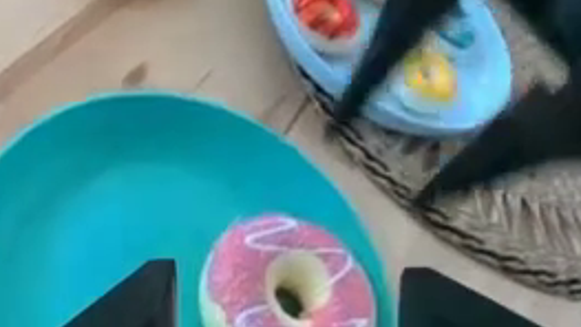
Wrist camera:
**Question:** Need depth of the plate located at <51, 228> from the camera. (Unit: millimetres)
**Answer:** 293mm

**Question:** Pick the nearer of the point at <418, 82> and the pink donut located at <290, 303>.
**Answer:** the pink donut located at <290, 303>

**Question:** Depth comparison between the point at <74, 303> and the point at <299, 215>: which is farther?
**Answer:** the point at <299, 215>

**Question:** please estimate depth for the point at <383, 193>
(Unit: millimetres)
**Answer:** 389mm

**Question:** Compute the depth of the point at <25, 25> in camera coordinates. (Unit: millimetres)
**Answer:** 349mm

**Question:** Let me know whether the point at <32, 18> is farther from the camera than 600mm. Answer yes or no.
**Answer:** no

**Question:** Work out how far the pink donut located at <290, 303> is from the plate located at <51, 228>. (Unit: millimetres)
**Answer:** 107mm

